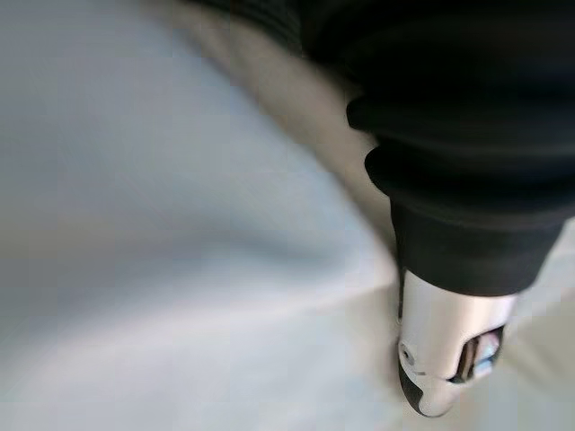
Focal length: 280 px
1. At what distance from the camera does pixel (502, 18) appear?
109 mm
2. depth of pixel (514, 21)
108 mm
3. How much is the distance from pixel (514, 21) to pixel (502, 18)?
5 mm
